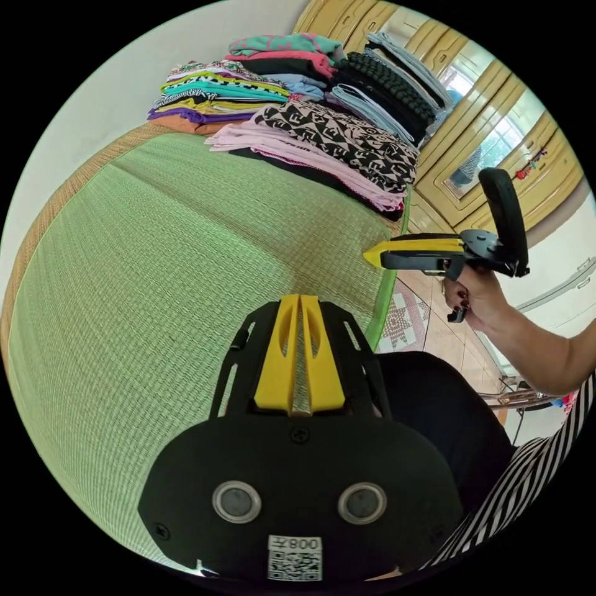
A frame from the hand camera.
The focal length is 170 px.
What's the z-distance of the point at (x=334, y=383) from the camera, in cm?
6.8 centimetres
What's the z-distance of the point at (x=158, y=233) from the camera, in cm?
16.8 centimetres
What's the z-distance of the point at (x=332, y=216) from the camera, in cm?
24.3 centimetres
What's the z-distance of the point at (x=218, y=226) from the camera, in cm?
19.0 centimetres
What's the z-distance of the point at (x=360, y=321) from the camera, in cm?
19.5 centimetres
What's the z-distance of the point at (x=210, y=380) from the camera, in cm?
14.0 centimetres
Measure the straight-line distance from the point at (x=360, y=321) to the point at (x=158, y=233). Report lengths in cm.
27.7 centimetres
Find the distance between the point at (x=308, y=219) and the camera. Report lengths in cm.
22.8 centimetres
